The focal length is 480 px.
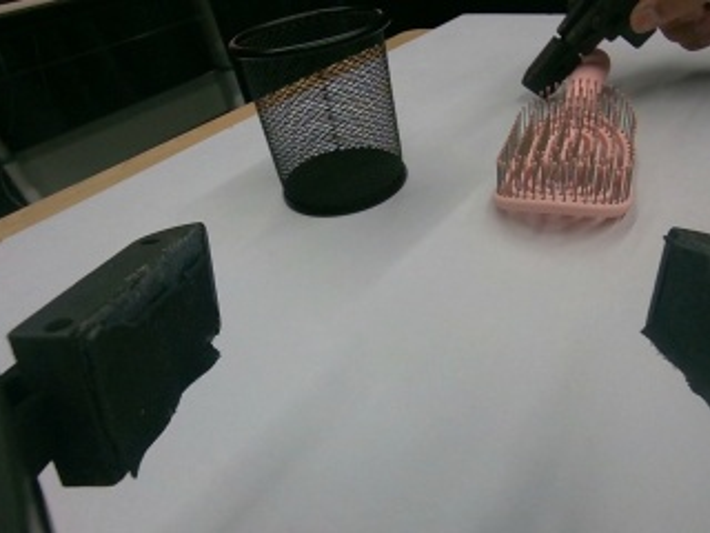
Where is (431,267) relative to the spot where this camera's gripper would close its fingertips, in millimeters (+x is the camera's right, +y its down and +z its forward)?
(18, -6, 126)

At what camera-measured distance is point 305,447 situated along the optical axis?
172 millimetres

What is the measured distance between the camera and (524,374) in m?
0.18

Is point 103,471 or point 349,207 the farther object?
point 349,207

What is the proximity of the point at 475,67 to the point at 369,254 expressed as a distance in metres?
0.30

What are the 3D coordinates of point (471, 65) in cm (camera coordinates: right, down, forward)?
(11.8, -20.3, 47.5)

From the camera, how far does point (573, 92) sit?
300mm

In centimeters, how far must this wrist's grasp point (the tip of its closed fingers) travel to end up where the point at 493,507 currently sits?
7.5

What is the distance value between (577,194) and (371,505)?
174 millimetres

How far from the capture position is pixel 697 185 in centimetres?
24.7

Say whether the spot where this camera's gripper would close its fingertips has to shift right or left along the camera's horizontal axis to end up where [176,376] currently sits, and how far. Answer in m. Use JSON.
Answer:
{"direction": "left", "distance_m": 0.051}

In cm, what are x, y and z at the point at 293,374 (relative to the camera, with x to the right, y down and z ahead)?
(-2.5, 4.4, 20.0)

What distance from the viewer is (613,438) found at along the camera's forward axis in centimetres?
14.9

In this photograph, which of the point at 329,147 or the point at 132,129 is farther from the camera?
the point at 132,129

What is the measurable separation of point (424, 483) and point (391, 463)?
0.044ft

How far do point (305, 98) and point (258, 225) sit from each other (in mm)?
87

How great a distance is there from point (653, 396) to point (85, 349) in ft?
0.56

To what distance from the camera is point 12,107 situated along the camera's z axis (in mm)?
1454

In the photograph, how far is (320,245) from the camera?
10.72 inches

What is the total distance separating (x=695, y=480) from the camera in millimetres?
132

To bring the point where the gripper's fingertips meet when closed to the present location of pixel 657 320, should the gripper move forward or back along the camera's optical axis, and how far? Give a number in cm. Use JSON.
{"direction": "back", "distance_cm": 2.4}

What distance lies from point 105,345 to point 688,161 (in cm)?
31.4

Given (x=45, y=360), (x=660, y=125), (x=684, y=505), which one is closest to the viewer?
(x=45, y=360)

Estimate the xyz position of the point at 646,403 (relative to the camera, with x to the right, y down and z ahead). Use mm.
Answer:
(100, 47, 156)

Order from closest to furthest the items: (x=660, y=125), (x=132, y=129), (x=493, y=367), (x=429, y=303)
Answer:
(x=493, y=367) < (x=429, y=303) < (x=660, y=125) < (x=132, y=129)

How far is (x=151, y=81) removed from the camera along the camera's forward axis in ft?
5.53

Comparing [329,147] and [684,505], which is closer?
[684,505]
